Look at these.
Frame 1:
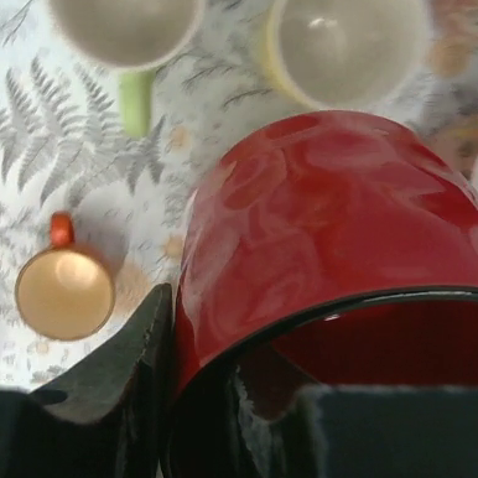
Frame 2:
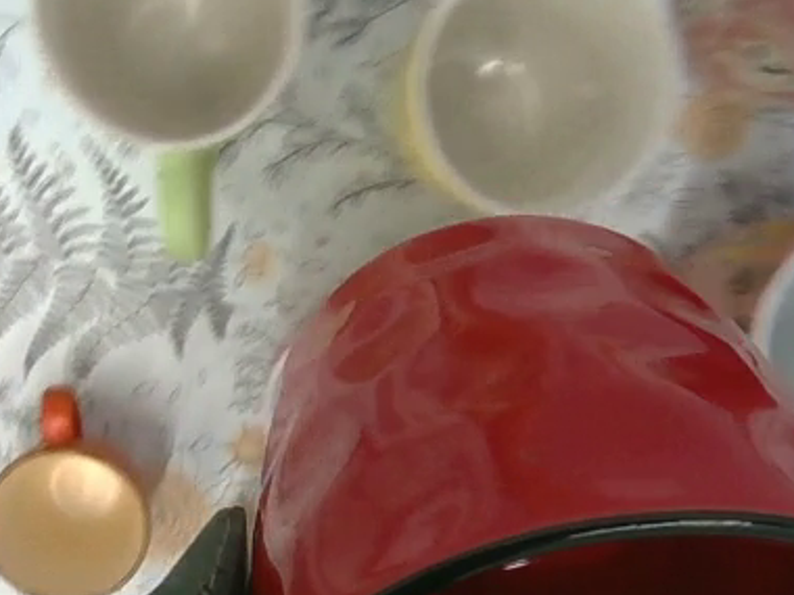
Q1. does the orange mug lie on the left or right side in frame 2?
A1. Left

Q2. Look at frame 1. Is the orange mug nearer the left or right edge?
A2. Left

